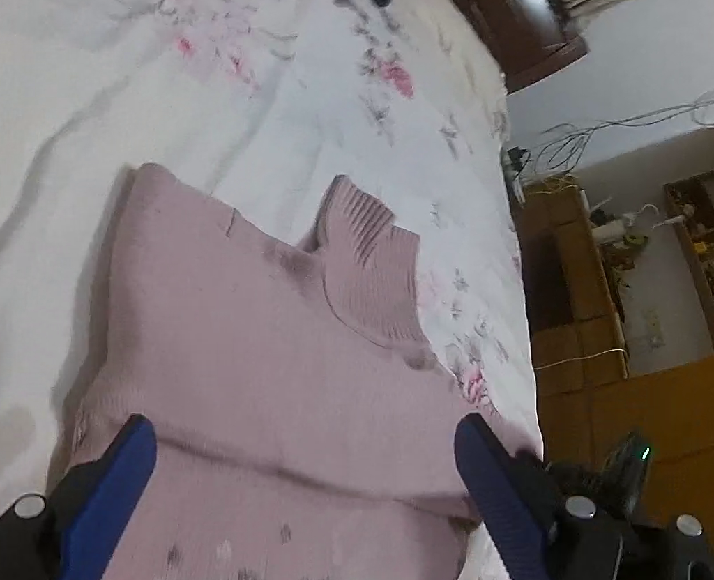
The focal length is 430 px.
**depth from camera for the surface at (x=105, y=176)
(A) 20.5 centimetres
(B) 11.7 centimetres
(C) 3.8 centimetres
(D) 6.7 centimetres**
A

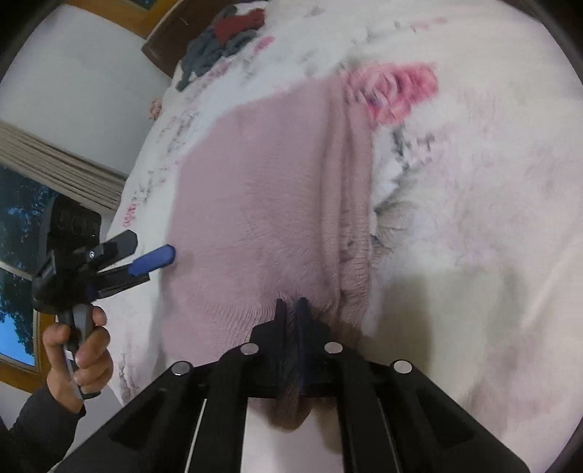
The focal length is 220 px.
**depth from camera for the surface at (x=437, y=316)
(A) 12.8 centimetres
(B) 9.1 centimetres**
B

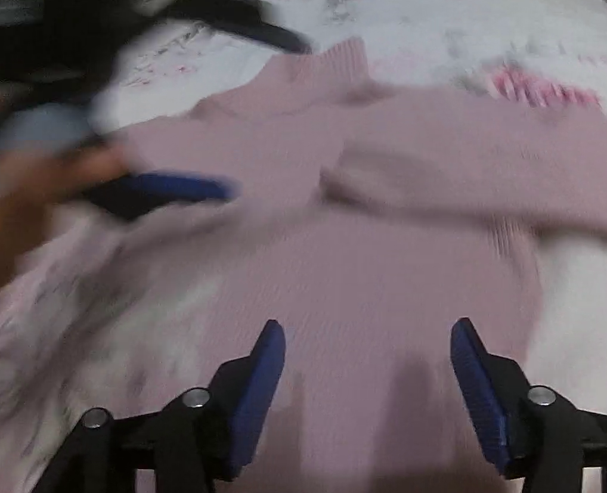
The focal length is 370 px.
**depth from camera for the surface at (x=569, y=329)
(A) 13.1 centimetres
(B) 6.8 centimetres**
A

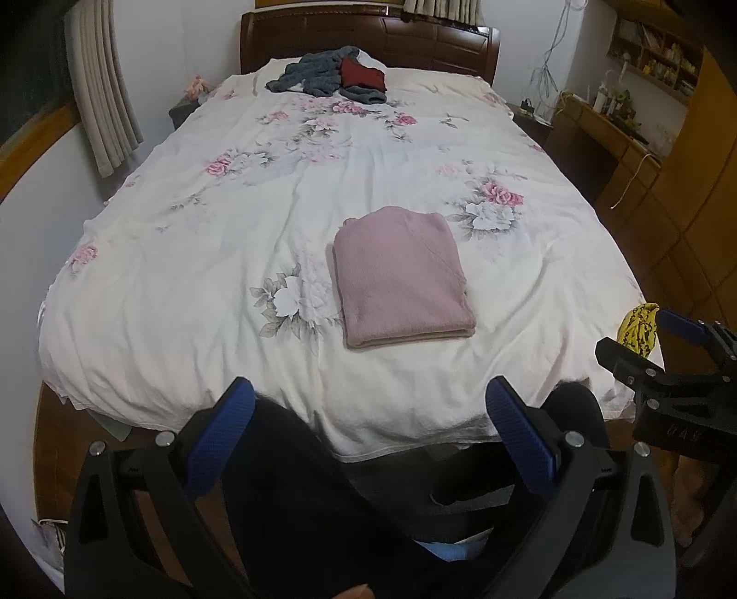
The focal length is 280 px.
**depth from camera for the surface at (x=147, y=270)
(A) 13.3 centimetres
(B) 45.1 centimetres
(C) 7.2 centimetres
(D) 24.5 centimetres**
B

